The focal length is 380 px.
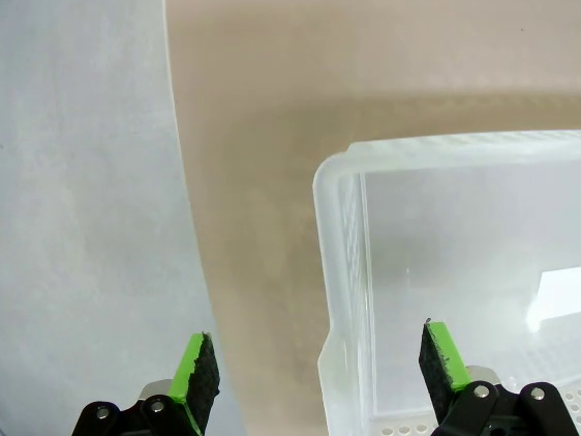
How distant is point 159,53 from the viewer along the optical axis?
3.327 ft

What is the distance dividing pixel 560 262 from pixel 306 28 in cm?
18.6

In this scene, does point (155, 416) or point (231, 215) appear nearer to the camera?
point (155, 416)

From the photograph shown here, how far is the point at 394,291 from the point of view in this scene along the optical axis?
0.194 meters

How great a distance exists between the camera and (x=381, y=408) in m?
0.229

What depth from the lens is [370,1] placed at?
144 mm

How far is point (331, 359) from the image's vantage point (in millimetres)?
126

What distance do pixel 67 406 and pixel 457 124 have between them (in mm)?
2395

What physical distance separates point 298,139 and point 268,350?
12.8 centimetres

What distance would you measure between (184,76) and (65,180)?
4.261 feet

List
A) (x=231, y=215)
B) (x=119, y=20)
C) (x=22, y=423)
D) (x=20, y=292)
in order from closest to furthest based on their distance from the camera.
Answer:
1. (x=231, y=215)
2. (x=119, y=20)
3. (x=20, y=292)
4. (x=22, y=423)

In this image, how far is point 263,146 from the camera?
0.175 m

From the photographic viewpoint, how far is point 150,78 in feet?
3.430

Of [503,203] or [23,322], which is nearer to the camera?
[503,203]

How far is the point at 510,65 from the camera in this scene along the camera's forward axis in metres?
0.144

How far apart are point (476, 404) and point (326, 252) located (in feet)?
0.204

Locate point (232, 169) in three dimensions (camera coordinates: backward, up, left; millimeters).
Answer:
(-181, 24, 29)

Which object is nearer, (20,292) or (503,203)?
(503,203)

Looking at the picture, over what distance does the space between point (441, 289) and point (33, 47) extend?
1485 mm

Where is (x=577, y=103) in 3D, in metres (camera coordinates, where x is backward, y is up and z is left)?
(-0.142, 0.059, -0.143)

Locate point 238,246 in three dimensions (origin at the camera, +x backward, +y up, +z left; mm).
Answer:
(-196, -15, 28)

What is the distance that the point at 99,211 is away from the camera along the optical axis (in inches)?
48.43

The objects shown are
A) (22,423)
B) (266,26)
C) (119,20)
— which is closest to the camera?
(266,26)
